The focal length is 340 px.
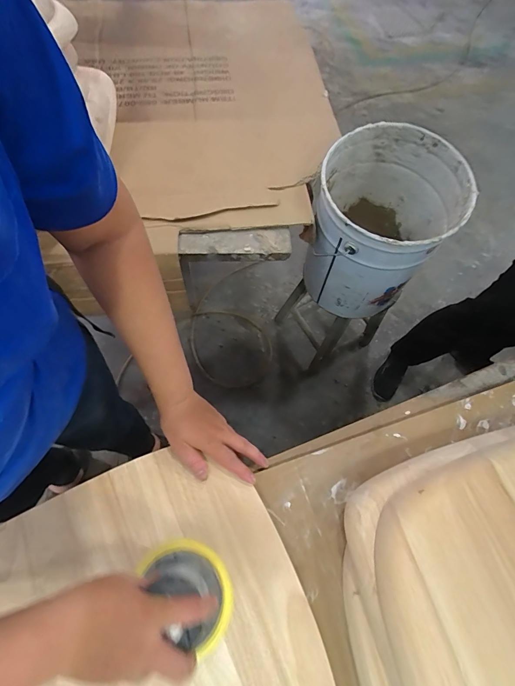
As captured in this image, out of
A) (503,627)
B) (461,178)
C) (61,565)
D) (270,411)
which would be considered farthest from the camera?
(270,411)

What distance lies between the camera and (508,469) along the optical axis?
1.341ft

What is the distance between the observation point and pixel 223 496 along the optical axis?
443 millimetres

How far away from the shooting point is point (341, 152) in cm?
73.3

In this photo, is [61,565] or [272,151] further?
[272,151]

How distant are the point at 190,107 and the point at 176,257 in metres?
0.45

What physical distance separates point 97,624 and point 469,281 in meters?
1.76

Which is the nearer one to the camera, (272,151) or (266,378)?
(272,151)

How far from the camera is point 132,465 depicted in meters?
0.45

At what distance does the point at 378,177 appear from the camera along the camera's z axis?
83.6 cm

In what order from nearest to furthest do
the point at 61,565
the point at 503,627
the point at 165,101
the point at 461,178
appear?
the point at 503,627 → the point at 61,565 → the point at 461,178 → the point at 165,101

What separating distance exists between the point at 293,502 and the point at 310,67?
1.12 metres

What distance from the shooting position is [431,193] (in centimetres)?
77.4

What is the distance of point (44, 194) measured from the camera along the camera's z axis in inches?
8.86

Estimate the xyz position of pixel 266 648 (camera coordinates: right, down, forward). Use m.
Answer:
(0.010, 0.342, 0.380)

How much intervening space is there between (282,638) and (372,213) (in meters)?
0.92

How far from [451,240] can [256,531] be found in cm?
154.1

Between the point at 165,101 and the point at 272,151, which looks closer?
the point at 272,151

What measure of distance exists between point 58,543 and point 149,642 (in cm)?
19.3

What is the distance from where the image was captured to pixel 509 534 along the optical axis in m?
0.38

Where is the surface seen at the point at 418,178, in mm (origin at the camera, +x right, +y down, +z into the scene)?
(372, -381, 786)

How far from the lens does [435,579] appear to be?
0.36 meters

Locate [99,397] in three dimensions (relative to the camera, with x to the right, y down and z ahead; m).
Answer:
(-0.261, 0.090, 0.563)
